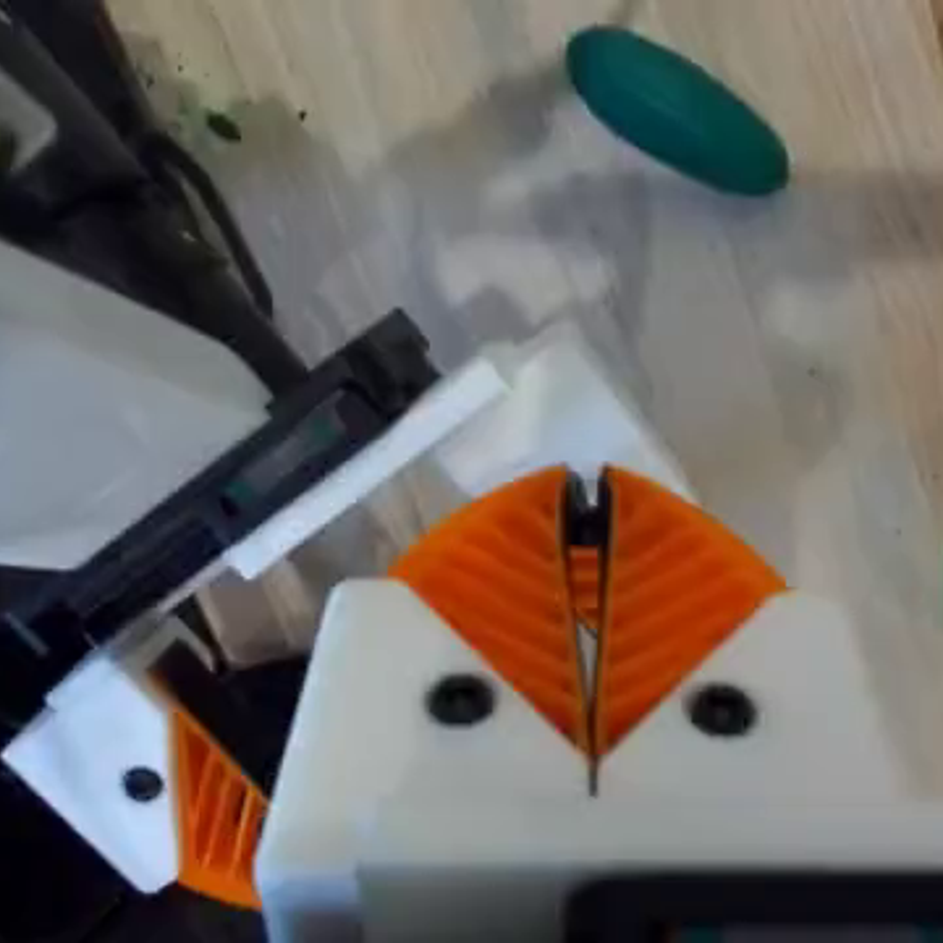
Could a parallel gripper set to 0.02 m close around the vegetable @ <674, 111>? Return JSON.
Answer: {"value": false}
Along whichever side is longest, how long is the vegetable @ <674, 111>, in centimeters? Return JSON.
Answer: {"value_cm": 9.0}
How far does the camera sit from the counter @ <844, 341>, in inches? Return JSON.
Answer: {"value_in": 14.7}
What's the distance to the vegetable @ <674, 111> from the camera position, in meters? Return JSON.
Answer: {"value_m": 0.328}
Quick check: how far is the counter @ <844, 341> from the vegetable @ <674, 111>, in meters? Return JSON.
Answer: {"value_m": 0.112}
